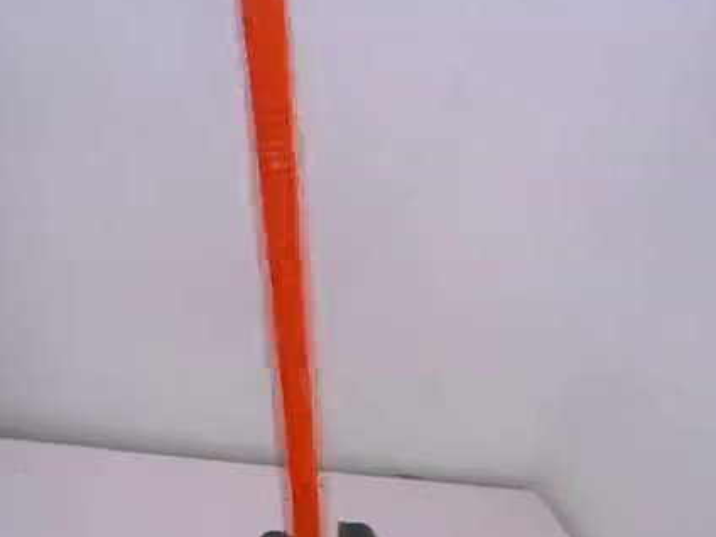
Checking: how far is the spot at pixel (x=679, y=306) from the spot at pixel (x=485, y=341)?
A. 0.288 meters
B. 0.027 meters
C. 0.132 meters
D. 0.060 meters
A. 0.288 meters
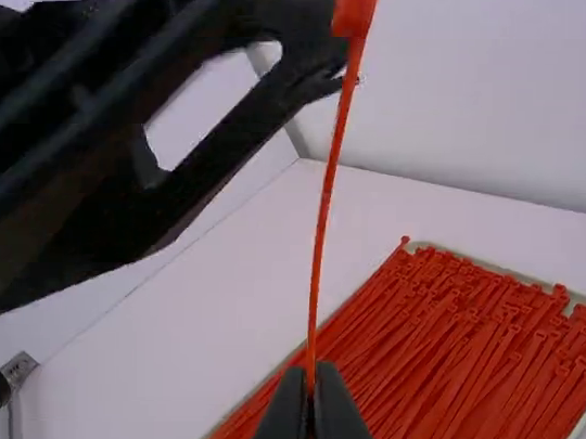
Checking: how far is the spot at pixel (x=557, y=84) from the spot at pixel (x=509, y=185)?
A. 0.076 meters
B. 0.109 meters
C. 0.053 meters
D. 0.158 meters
D. 0.158 meters
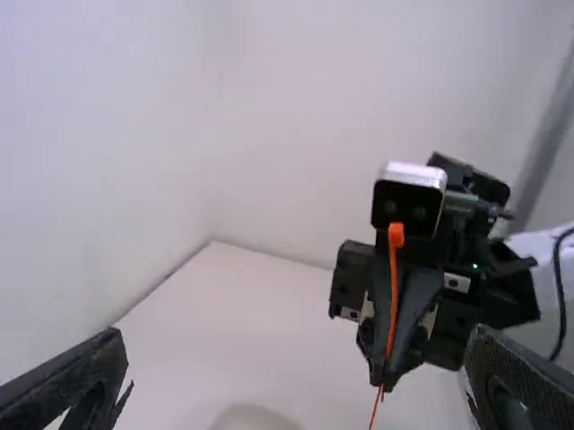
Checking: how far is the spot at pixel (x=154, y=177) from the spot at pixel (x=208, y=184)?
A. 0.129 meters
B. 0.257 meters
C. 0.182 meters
B. 0.257 meters
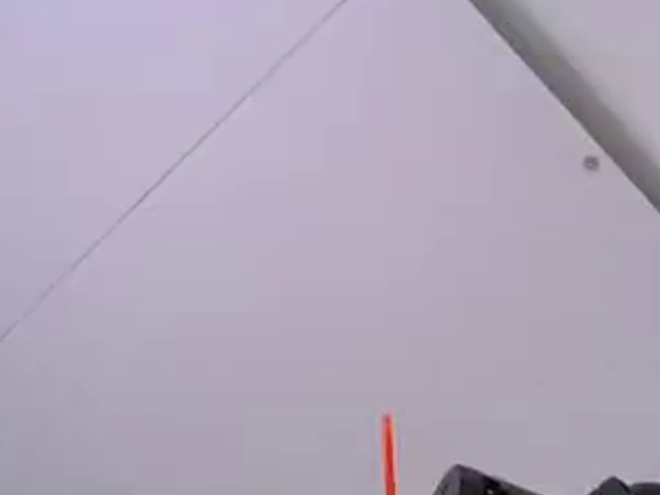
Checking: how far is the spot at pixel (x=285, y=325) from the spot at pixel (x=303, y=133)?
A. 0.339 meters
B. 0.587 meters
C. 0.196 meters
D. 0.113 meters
C. 0.196 meters
